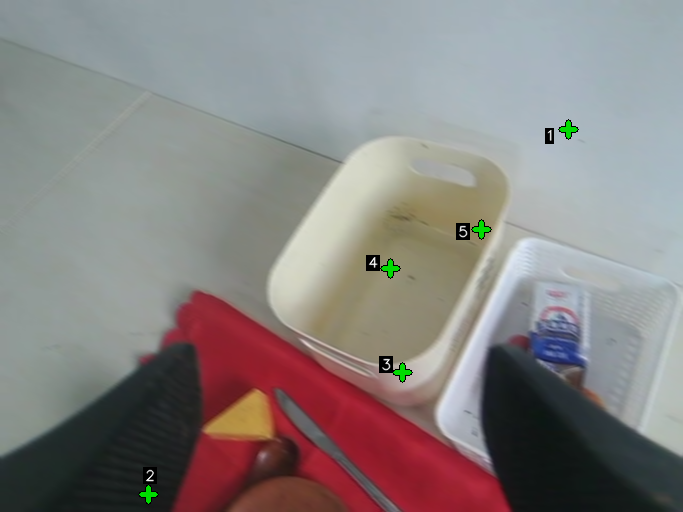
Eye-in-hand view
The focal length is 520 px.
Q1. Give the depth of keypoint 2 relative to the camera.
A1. 3.6 inches

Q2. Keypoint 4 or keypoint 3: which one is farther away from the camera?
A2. keypoint 4

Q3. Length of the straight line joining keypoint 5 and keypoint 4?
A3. 4.6 inches

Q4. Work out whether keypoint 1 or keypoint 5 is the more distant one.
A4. keypoint 5

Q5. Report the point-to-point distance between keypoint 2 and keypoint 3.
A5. 14.6 inches

